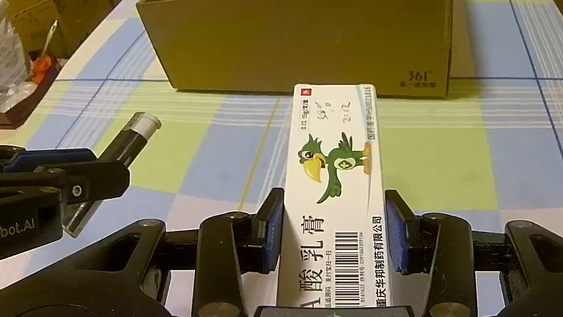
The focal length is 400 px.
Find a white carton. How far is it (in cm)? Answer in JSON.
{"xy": [333, 261], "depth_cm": 12.0}
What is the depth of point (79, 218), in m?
0.16
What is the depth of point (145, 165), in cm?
39.3
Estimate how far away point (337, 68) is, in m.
0.41
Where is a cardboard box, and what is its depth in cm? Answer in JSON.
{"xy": [377, 23], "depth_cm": 36.2}
